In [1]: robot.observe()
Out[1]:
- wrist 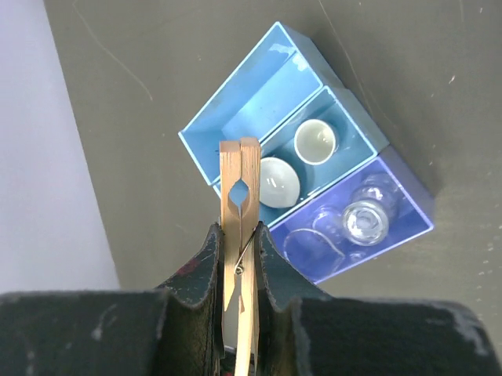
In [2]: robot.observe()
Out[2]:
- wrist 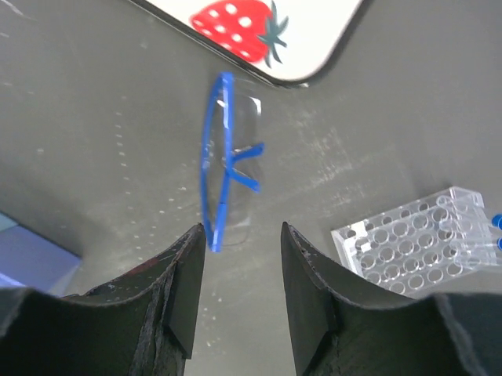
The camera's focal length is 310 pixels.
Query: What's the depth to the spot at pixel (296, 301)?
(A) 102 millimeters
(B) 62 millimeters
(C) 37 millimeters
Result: A
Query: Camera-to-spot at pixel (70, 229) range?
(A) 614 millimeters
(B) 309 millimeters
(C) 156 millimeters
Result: B
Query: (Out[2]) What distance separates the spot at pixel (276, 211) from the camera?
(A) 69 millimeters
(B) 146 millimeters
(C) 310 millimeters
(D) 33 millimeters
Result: C
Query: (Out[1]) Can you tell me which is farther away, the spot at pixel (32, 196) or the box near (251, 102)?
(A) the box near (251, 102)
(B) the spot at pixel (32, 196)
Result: B
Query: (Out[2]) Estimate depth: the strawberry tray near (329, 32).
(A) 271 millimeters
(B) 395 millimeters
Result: A
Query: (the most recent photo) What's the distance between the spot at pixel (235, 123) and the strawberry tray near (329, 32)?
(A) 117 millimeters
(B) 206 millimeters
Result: A
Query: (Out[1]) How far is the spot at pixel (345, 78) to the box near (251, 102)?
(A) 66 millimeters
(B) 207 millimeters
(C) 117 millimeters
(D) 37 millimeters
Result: C
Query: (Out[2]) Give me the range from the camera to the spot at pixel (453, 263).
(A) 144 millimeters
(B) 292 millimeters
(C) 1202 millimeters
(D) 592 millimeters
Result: B
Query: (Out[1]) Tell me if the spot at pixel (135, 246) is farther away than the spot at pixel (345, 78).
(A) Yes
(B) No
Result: A
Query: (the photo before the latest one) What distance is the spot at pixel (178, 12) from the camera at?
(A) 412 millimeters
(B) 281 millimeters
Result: A
